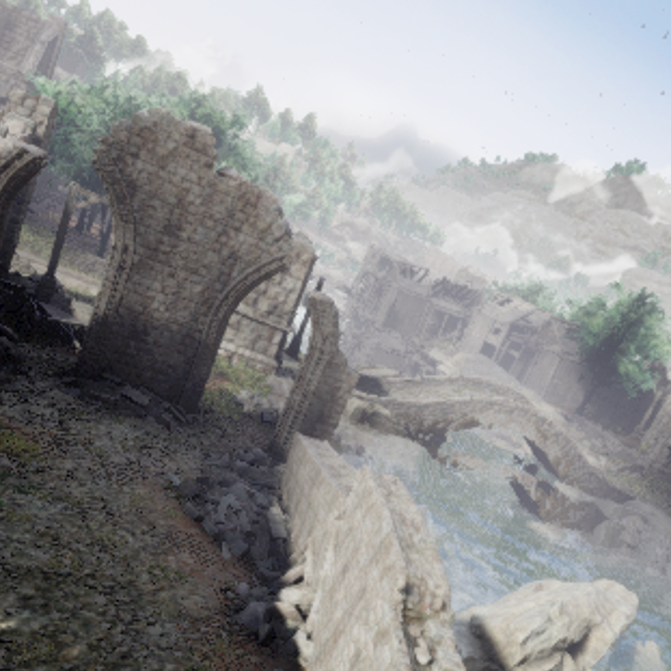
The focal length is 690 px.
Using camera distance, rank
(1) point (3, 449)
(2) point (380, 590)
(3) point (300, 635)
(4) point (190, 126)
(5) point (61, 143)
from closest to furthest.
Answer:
(2) point (380, 590), (3) point (300, 635), (1) point (3, 449), (4) point (190, 126), (5) point (61, 143)

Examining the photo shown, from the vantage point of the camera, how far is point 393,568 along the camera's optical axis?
897 cm

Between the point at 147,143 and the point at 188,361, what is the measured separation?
5814 mm

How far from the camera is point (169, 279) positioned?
20486 mm

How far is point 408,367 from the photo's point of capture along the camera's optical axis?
2894 inches

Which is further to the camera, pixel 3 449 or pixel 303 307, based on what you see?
pixel 303 307

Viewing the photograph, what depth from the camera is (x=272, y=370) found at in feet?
106

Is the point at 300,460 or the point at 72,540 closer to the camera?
the point at 72,540

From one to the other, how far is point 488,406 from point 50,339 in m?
21.7

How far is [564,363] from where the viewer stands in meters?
69.7

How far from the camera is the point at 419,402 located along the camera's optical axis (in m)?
36.1

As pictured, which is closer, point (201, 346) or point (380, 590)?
point (380, 590)

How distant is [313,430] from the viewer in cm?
2241

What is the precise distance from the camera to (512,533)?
3159 cm

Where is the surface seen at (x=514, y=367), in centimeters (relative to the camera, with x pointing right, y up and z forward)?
(1979, -373, 7409)

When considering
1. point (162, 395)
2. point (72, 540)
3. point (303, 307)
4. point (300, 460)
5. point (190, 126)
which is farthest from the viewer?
point (303, 307)

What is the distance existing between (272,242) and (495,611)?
39.4 ft

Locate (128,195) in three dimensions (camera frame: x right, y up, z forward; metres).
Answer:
(-5.14, 3.38, 19.60)

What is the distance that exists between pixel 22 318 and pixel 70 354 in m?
1.90

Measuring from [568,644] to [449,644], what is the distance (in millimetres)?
10598

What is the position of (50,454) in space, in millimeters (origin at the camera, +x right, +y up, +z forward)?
(-5836, -2607, 15193)

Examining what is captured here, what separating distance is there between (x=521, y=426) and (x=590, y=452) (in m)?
14.8

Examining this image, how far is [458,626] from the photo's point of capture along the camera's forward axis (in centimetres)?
1710
